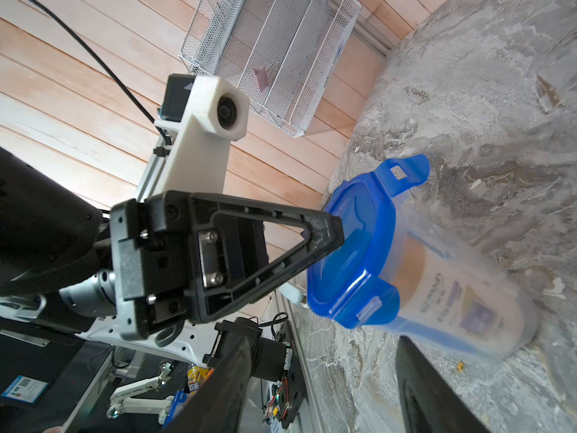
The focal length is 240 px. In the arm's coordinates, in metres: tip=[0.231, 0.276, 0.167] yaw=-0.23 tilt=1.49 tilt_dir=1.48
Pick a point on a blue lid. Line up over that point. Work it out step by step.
Blue lid: pixel (349, 295)
Where the gripper would land: (553, 427)
Error right in the image ≈ 0.003 m
Error up in the image ≈ 0.027 m
Image right, in the arm's axes = (cos(yaw), sin(yaw)) = (cos(-0.23), sin(-0.23)) = (0.974, -0.228)
Image up, in the arm's axes = (-sin(yaw), cos(yaw)) = (0.228, 0.974)
Move = error right × image right + error up × image up = 0.003 × (0.974, -0.228) + 0.027 × (0.228, 0.974) = (0.009, 0.026) m
New position = tip + move = (0.231, 0.276) + (0.009, 0.026) = (0.240, 0.302) m
Length of the move = √(0.009² + 0.026²) = 0.028 m
Lined up before moving (within 0.02 m)? 0.028 ≥ 0.02, so no
